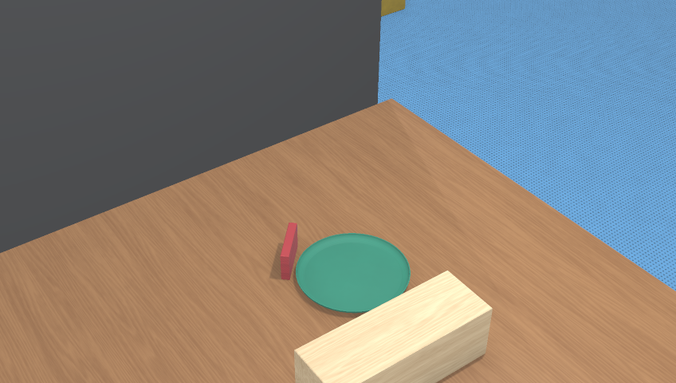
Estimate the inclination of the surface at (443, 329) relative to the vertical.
~89 degrees
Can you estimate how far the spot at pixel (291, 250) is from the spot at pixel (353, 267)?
~8.5 centimeters
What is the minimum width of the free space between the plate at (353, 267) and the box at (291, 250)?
~0.6 centimeters
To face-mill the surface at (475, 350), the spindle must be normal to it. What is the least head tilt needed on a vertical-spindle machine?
~90 degrees
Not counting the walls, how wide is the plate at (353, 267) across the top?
~14.3 centimeters
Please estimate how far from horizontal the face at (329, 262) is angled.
~0 degrees
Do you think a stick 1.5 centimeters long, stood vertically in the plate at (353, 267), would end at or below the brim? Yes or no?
no
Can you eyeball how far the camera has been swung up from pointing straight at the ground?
~52 degrees
